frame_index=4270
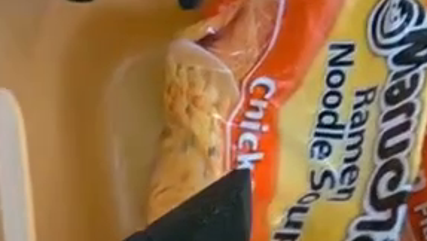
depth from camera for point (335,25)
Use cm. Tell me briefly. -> The image puts point (335,25) at a depth of 14.0 cm.
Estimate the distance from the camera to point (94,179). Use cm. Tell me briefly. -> In camera coordinates, point (94,179) has a depth of 19.7 cm.
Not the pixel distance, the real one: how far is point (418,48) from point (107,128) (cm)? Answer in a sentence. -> A string stretched from point (418,48) to point (107,128) would measure 12.6 cm.
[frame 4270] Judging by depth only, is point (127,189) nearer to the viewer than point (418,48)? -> no
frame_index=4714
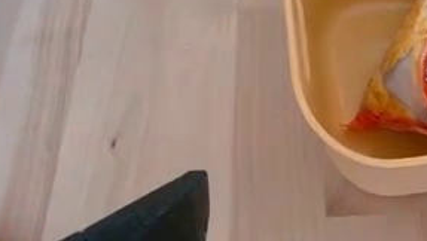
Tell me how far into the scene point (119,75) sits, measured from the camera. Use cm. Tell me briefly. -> The distance from the camera to point (119,75) is 29.6 cm.
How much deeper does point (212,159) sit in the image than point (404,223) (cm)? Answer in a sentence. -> Subtracting the depth of point (404,223) from that of point (212,159) gives 4.1 cm.
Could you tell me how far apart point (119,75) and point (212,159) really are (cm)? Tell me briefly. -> distance from point (119,75) to point (212,159) is roughly 8.0 cm
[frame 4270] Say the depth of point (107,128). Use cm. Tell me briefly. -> The depth of point (107,128) is 20.2 cm.
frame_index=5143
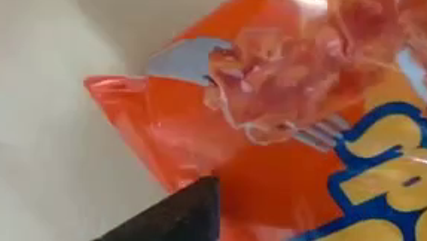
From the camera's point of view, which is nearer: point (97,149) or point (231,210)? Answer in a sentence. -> Looking at point (97,149) and point (231,210), the camera sits closer to point (231,210).
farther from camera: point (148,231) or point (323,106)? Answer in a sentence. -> Between point (323,106) and point (148,231), the one that lies farther from the camera is point (323,106).
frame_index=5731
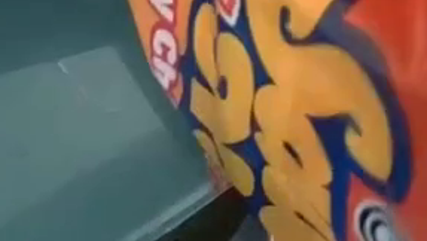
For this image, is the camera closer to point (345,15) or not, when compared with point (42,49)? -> yes
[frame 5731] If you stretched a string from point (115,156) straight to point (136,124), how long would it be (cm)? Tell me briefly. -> As the crow flies, point (115,156) to point (136,124) is 1.4 cm.
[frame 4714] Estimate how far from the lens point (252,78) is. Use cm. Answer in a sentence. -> From where the picture was taken, point (252,78) is about 27.2 cm away.
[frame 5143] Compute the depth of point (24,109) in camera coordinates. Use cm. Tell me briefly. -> The depth of point (24,109) is 15.2 cm.
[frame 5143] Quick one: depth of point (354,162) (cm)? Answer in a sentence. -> Relative to the camera, point (354,162) sits at a depth of 10.2 cm.
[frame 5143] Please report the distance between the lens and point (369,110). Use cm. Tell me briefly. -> Point (369,110) has a depth from the camera of 10.0 cm.
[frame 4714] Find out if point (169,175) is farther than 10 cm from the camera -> yes
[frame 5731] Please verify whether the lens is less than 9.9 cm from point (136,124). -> no
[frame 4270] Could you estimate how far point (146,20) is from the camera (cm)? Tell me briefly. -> Along the camera's viewing axis, point (146,20) is 20.4 cm out.
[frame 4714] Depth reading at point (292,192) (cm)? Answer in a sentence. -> The estimated depth of point (292,192) from the camera is 23.7 cm.
